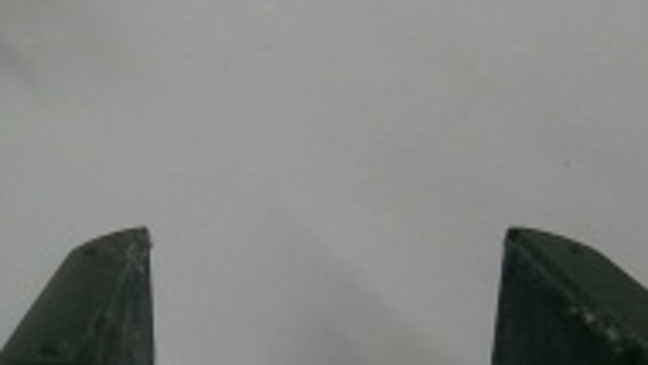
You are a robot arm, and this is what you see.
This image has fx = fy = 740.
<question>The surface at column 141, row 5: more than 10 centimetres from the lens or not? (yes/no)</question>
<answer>Yes.</answer>
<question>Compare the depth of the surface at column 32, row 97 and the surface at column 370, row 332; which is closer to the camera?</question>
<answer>The surface at column 370, row 332.</answer>
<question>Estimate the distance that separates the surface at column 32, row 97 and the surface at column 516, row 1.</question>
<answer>Approximately 13.1 centimetres.</answer>
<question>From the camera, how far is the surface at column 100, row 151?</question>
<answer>Approximately 18.5 centimetres.</answer>
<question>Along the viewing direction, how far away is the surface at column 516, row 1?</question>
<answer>Approximately 20.1 centimetres.</answer>
